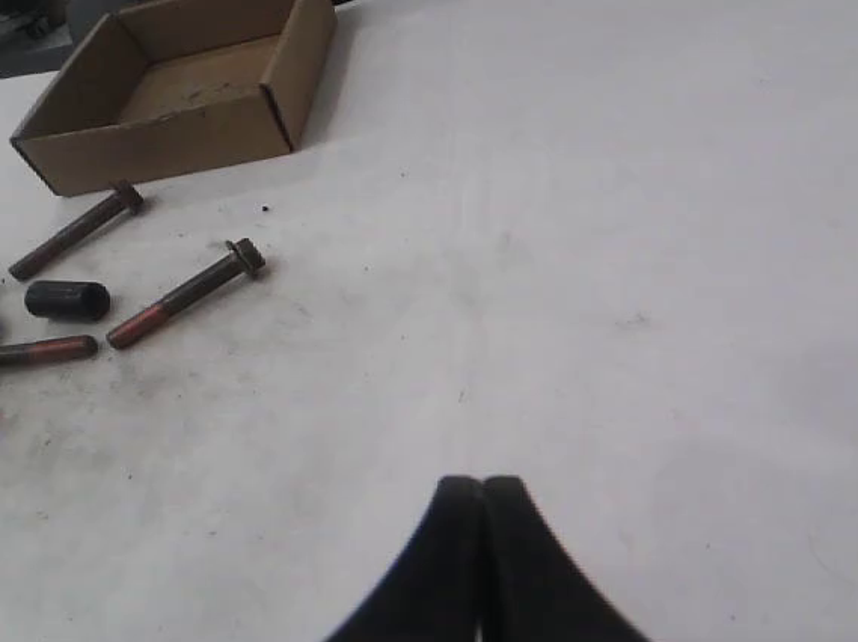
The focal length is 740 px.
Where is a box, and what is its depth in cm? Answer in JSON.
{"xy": [178, 86], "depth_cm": 50.2}
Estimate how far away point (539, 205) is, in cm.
33.1
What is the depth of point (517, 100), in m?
0.393
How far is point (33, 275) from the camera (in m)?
0.379
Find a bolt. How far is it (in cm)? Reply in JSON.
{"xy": [243, 259], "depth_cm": 32.6}
